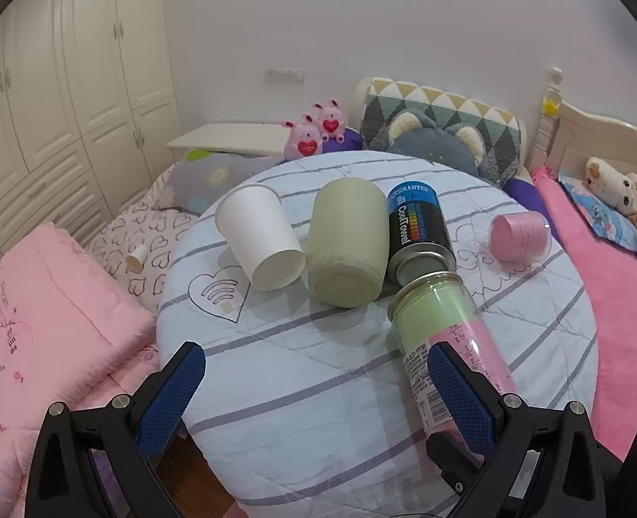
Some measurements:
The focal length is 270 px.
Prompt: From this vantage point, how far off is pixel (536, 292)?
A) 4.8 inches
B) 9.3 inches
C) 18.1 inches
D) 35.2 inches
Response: B)

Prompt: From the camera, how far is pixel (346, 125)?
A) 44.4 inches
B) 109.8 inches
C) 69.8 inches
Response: A)

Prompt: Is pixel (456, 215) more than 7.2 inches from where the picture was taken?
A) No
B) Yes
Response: B)

